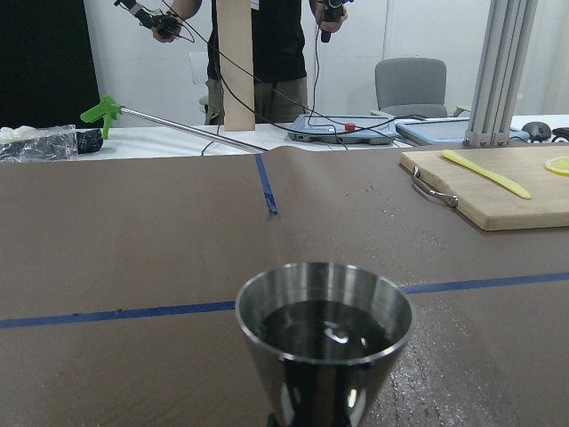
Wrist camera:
- the spot at pixel (516, 331) z-depth: 291 millimetres
- the spot at pixel (115, 139) z-depth: 1184 millimetres
- the spot at pixel (52, 334) z-depth: 291 millimetres
